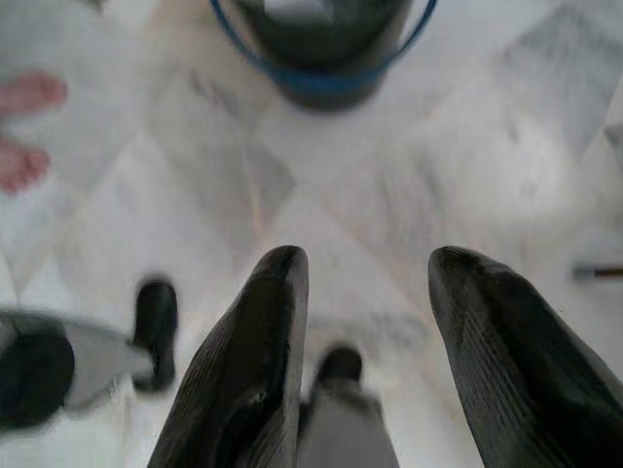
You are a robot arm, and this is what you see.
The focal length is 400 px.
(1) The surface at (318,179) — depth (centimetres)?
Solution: 70.1 cm.
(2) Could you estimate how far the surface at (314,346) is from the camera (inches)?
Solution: Roughly 25.7 in from the viewpoint.
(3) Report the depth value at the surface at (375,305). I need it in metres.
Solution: Looks like 0.660 m.
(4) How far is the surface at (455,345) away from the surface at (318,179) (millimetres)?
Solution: Close to 627 mm.
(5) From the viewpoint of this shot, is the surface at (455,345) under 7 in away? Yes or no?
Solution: Yes.
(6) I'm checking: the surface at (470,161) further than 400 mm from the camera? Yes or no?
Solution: Yes.
